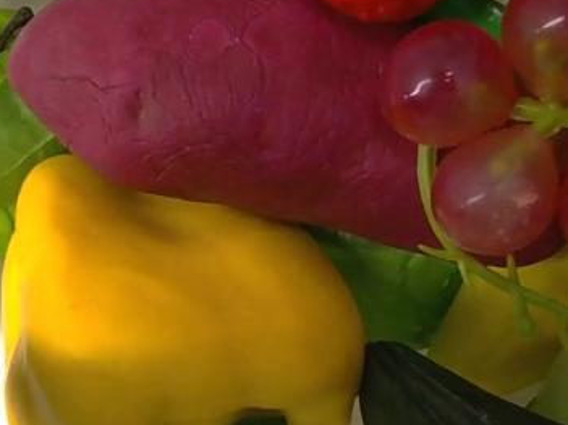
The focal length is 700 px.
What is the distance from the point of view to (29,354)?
119 millimetres

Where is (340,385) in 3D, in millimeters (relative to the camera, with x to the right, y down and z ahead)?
(10, 33, 133)

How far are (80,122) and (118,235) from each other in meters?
0.02

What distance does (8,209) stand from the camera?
0.18 m

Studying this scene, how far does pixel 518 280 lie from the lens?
12.4 centimetres

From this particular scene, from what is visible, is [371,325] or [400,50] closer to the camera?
[400,50]

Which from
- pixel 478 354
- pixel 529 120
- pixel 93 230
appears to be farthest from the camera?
pixel 478 354

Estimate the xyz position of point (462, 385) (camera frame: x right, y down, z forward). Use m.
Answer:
(0.029, 0.028, 0.117)

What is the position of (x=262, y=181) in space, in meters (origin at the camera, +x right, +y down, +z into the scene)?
(-0.004, -0.006, 0.131)

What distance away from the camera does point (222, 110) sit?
126mm

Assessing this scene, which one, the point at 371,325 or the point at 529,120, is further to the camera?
the point at 371,325

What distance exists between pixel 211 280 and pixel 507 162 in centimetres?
5.5

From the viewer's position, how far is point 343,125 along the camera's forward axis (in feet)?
0.41

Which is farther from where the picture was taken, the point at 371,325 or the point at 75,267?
the point at 371,325

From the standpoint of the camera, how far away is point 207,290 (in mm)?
129

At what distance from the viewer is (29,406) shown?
0.12 metres

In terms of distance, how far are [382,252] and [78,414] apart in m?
0.07

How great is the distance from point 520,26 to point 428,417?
2.34 inches

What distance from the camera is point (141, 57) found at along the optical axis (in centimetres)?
12.8

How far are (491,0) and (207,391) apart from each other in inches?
3.23

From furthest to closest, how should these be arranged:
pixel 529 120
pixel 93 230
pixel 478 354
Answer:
pixel 478 354, pixel 93 230, pixel 529 120

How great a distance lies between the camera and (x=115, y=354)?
118mm

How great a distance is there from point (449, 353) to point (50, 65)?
0.10 meters
